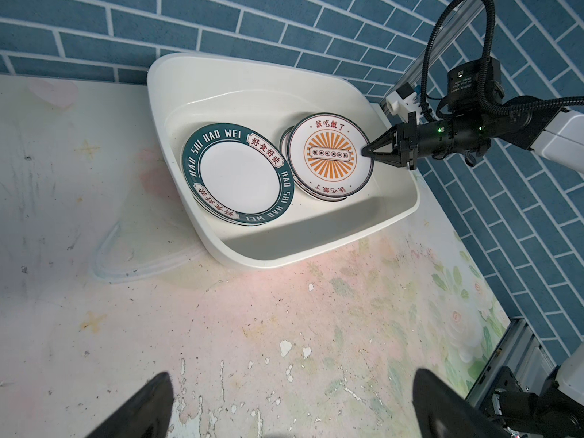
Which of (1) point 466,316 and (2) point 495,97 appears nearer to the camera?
(2) point 495,97

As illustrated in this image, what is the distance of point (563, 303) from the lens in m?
0.597

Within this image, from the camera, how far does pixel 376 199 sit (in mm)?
564

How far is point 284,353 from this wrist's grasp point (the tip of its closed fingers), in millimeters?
270

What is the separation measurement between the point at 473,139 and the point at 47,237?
1.990 ft

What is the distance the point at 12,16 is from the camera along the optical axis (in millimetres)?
314

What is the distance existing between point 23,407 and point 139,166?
0.893 ft

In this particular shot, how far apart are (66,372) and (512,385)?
30.76 inches

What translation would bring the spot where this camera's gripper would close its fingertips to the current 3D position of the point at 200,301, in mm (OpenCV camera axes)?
(-119, 45, 224)

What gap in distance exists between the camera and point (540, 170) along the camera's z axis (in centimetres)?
59.0

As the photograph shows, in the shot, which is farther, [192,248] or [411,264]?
[411,264]

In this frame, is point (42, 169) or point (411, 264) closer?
point (42, 169)

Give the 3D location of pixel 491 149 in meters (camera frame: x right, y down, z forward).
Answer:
(0.527, -0.171, 0.657)

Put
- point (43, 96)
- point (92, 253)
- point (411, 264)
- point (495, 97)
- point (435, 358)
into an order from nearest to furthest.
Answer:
point (92, 253) → point (43, 96) → point (495, 97) → point (435, 358) → point (411, 264)

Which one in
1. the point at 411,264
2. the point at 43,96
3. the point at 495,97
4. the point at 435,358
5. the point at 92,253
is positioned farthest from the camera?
the point at 411,264

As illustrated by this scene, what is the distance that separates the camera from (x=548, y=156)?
349 mm

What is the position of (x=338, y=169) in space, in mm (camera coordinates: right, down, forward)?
(94, -90, 500)

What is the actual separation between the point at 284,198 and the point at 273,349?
21.5cm

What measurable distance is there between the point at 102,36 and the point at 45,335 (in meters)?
0.372

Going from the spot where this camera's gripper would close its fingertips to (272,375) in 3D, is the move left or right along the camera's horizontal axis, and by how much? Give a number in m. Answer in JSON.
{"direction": "left", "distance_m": 0.027}

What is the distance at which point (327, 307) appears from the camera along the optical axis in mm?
397

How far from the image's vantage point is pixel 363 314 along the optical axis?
1.388 ft

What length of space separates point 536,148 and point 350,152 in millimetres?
282

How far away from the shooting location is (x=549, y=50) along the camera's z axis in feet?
1.796

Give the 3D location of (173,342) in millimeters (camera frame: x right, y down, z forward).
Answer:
(-139, 136, 283)

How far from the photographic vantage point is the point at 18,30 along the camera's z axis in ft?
1.069

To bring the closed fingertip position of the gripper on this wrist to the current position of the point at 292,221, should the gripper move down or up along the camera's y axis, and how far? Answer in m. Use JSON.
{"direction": "up", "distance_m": 0.050}
